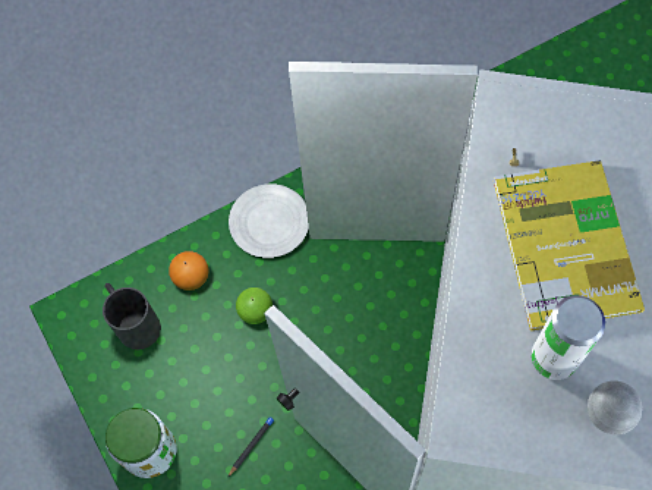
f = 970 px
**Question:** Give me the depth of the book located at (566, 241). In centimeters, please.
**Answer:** 110.2 cm

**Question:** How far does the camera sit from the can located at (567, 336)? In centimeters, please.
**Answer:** 93.1 cm

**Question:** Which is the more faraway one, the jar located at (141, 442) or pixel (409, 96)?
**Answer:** The jar located at (141, 442)

